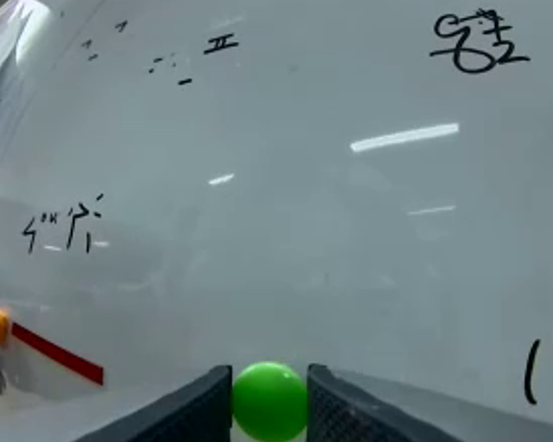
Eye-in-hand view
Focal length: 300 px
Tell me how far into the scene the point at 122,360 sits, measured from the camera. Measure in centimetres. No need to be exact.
Estimated at 14 cm.

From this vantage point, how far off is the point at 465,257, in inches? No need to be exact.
The depth is 4 in.

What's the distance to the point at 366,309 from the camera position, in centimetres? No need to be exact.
11 cm or so.

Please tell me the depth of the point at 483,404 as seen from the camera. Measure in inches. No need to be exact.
It's about 4 in away.

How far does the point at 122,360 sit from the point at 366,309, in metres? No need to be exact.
About 0.12 m, straight-line.

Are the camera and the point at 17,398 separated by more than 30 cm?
No.

